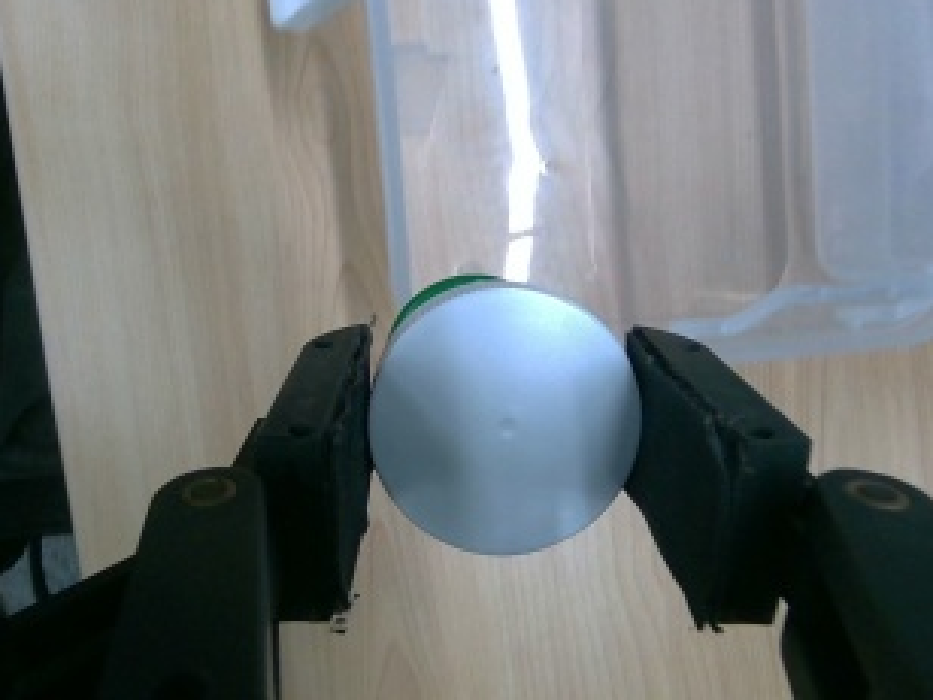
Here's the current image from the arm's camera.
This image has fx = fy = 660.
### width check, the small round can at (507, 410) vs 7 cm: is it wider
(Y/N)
N.

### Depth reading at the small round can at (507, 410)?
Around 9.0 cm.

